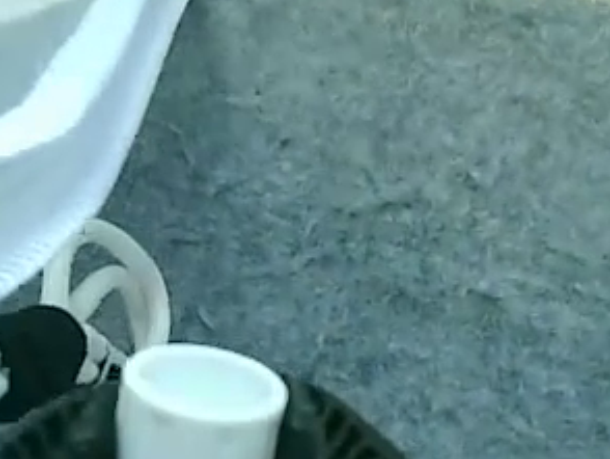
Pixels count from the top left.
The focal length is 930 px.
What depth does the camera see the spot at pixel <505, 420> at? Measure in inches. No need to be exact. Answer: 11
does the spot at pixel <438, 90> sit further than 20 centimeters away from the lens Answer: yes
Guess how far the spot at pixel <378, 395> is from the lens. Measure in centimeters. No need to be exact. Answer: 29
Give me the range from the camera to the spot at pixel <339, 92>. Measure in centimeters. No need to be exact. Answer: 30
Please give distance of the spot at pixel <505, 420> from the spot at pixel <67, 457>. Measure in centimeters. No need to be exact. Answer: 20
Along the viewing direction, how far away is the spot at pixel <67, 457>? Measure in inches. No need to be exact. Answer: 4
